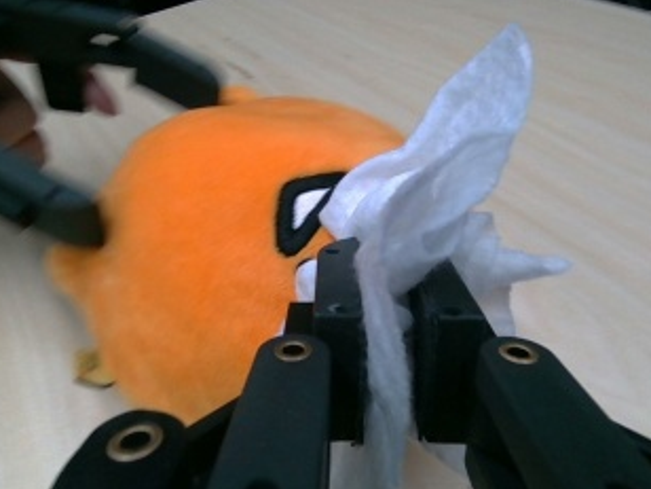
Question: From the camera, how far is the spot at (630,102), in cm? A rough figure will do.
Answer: Estimated at 31 centimetres.

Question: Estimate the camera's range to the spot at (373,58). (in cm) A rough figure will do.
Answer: It's roughly 38 centimetres from the lens.

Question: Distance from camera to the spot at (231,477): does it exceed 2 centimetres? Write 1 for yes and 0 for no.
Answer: 1

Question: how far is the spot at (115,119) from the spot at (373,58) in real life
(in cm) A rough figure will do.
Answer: approx 21 centimetres

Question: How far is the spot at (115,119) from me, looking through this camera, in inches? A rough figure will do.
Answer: Looks like 13 inches.

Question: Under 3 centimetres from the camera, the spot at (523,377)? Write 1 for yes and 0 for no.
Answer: 0

